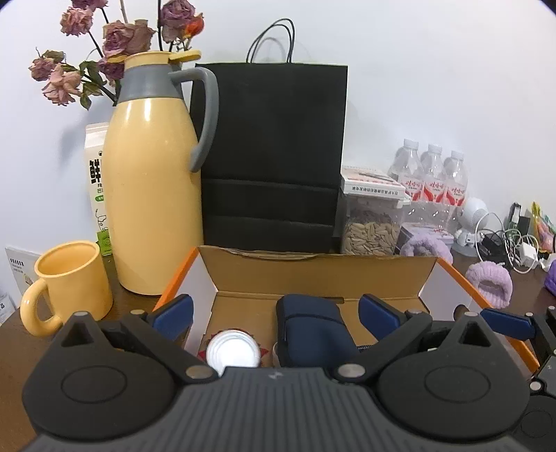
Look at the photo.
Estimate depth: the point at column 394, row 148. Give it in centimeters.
48.1 cm
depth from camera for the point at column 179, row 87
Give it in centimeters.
27.3 cm
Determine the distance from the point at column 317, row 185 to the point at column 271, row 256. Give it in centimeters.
15.8 cm
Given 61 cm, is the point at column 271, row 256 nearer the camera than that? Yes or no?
yes
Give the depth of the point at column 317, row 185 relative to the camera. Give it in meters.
0.402 m
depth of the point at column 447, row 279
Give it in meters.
0.279 m
